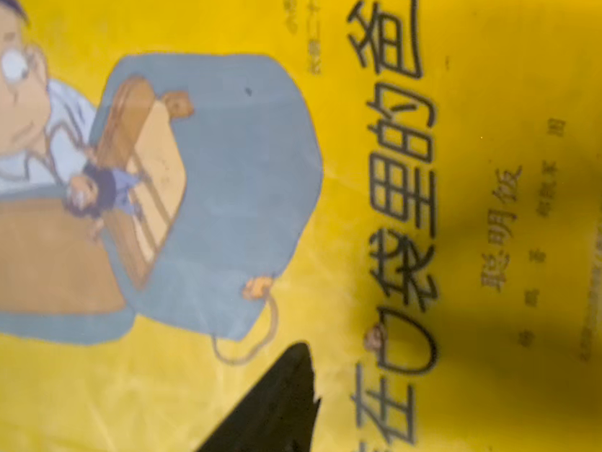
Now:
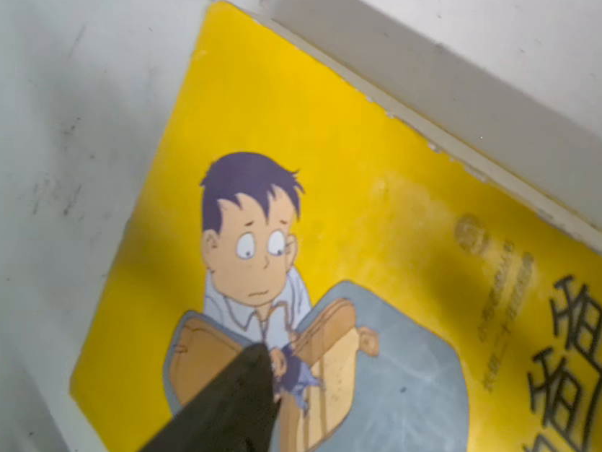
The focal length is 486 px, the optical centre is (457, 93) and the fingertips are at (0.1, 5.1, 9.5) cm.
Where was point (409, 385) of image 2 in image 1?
[238, 117]
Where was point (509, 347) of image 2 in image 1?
[322, 23]
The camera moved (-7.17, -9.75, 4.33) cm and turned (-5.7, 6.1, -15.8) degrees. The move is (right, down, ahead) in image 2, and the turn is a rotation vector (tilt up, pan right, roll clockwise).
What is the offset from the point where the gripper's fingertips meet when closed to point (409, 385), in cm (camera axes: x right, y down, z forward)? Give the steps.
Match in image 1: (238, 117)
Lens distortion: small
Without the rotation = (238, 117) rotated by (5.7, -6.1, 15.8) degrees = (180, -3)
Disparity in y = -3 - 385 = -388 px
Pixels from centre = -3 - 93 = -96 px
Depth = (focal length × move down - pixels from centre × move ahead) / disparity = (486 × (-9.75) - (-96) × 4.33) / (-388) = (-4738.5 - (-415.68)) / (-388) = -4322.82 / (-388) = 11.1 cm
Right of the camera ≈ -1.1 cm
Down from the camera ≈ 6.2 cm
Offset = (right, down, depth) - fingertips = (-1.1, 6.2, 11.1) - (0.1, 5.1, 9.5) = (-1.2, 1.1, 1.6) cm
Is that point where the fingertips would close? maybe
